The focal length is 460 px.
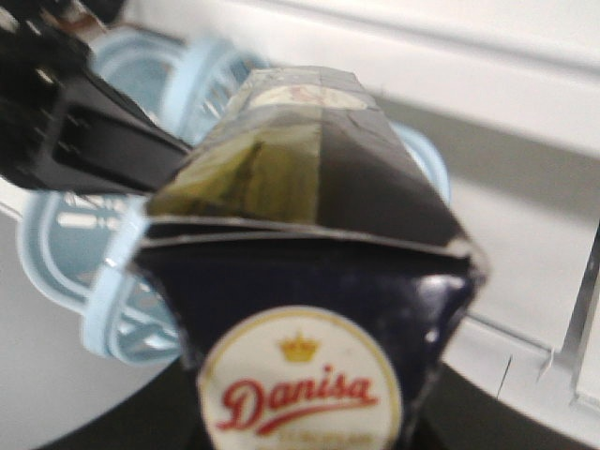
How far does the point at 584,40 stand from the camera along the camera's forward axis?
183 mm

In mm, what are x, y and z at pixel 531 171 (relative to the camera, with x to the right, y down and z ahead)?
(244, -40, 497)

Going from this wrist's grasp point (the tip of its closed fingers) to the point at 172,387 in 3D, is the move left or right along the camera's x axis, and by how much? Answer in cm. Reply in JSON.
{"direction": "left", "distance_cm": 2.0}

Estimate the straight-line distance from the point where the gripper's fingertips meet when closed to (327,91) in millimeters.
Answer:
68

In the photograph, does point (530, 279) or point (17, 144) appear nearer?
point (17, 144)

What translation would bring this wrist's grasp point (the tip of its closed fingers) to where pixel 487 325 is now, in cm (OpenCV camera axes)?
(17.2, 7.8, 31.0)

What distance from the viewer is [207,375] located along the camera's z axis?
0.061m

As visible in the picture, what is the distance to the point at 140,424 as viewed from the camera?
0.063 meters

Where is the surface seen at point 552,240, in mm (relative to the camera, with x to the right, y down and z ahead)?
(245, 31, 456)

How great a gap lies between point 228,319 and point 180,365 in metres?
0.028

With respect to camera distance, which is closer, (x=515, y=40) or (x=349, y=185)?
(x=349, y=185)

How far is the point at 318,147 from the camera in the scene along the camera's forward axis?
8.3cm

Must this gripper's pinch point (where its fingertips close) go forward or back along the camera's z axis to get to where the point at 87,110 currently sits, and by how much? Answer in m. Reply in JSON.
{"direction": "forward", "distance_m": 0.076}

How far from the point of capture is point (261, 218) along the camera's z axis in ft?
0.202

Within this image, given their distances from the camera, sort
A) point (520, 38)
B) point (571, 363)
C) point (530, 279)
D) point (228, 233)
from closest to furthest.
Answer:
point (228, 233), point (520, 38), point (571, 363), point (530, 279)

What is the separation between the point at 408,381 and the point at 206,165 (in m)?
0.045

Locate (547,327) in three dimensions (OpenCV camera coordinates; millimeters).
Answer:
(220, 106, 418)

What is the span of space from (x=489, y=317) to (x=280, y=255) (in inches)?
16.55

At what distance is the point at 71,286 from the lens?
1.094 feet

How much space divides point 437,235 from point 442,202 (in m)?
0.015

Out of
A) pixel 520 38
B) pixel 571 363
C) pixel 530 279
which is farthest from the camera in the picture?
pixel 530 279

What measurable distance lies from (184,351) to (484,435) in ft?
0.133

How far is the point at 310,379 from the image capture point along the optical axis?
0.061 meters

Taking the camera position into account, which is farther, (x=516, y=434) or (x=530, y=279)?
(x=530, y=279)

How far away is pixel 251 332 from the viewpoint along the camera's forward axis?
0.199 feet

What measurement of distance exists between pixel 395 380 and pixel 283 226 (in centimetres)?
2.5

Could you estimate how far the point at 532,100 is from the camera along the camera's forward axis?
0.647 feet
